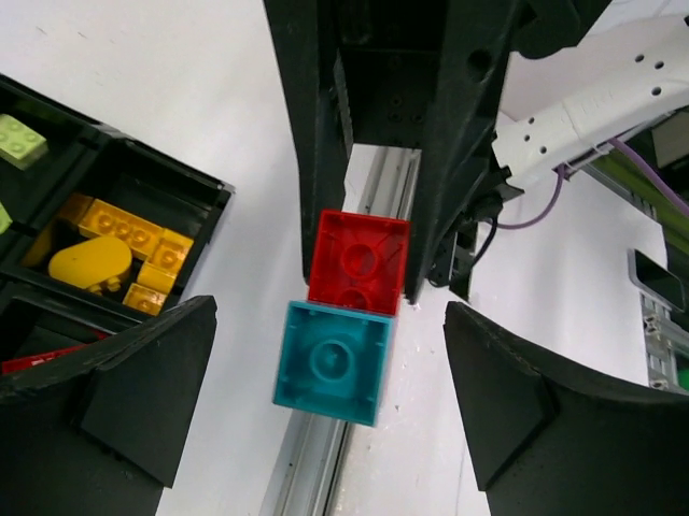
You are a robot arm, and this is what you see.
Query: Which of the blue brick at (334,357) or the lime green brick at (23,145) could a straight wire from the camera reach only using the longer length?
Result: The lime green brick.
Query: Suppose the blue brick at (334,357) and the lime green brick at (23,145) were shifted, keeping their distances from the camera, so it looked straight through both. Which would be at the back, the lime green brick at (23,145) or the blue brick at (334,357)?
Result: The lime green brick.
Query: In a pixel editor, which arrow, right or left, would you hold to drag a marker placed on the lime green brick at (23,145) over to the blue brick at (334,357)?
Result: Right.
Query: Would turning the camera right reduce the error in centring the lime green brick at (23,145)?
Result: No.
